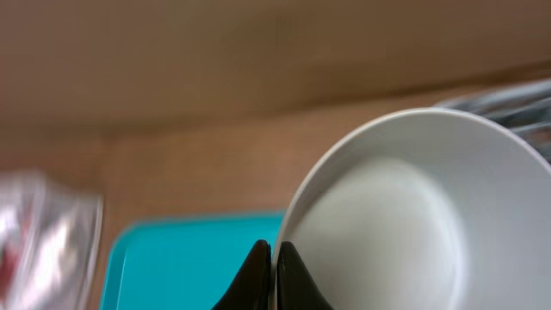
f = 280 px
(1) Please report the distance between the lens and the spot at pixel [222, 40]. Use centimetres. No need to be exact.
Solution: That's 31 cm.
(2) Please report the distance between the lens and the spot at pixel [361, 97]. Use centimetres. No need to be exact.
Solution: That's 42 cm.
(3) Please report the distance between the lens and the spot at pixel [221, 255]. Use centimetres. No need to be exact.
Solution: That's 37 cm.
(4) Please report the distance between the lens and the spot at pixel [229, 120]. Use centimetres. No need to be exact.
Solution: That's 45 cm.
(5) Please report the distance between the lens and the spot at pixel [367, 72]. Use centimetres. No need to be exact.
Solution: That's 37 cm.
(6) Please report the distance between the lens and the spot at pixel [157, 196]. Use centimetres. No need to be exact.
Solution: That's 42 cm.
